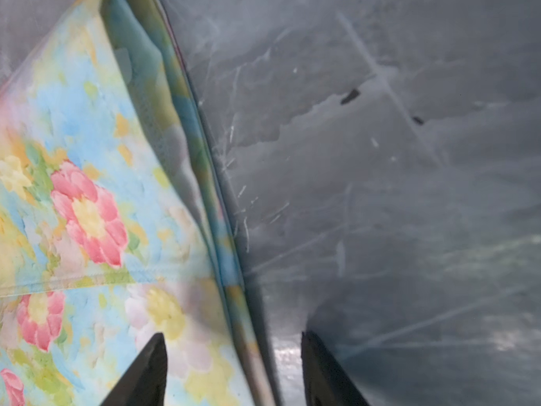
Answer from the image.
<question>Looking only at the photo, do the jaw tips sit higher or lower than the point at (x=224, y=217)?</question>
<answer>The jaw tips are lower in the photo.</answer>
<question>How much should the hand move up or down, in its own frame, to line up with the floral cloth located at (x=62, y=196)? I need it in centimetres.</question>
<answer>Shift 2.9 cm up.</answer>
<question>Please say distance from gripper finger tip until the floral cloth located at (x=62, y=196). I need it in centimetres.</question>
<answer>10.8 cm from the fingertips.</answer>
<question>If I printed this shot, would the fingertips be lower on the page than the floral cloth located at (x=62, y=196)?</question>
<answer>Yes.</answer>
